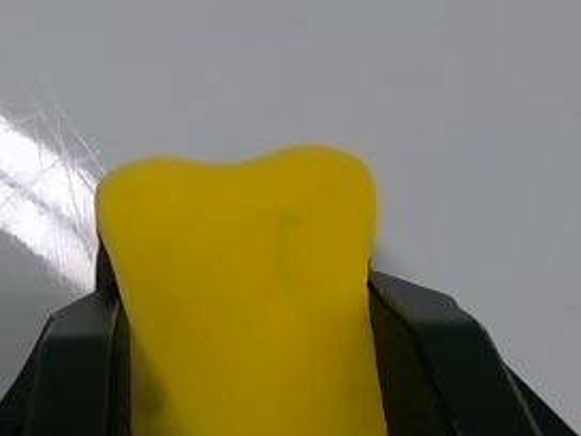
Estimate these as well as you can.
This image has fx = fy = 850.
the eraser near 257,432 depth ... 3.5 in
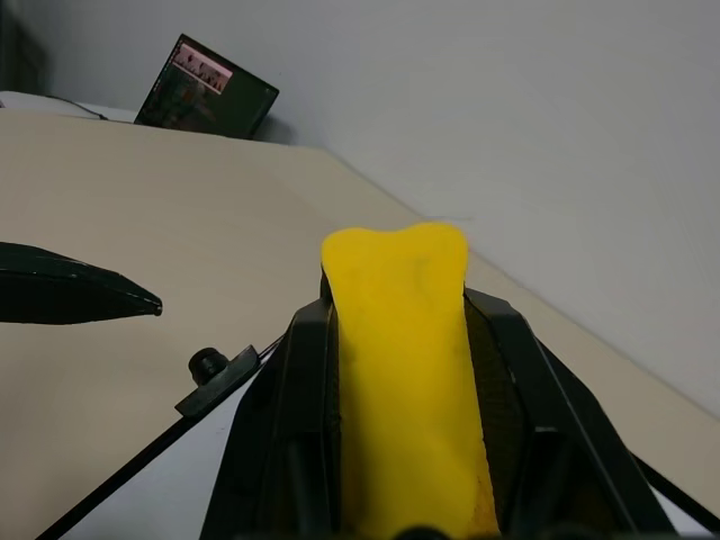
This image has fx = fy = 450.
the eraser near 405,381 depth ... 3.4 in
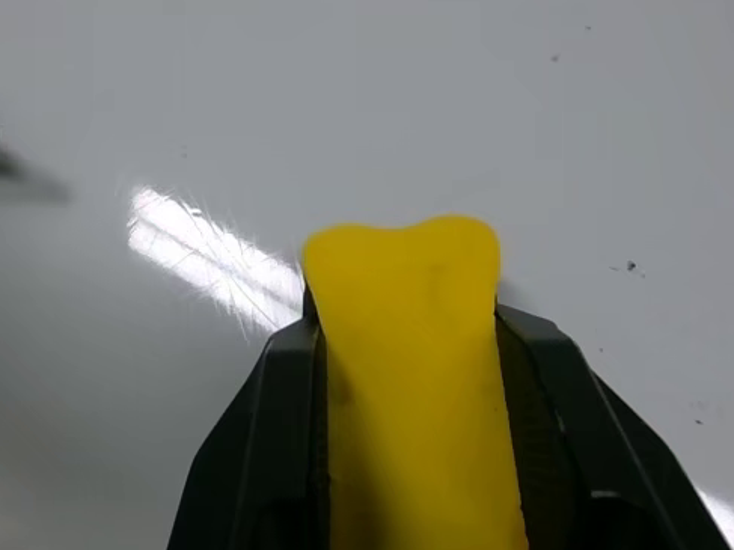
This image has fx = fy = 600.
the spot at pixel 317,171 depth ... 5.1 in
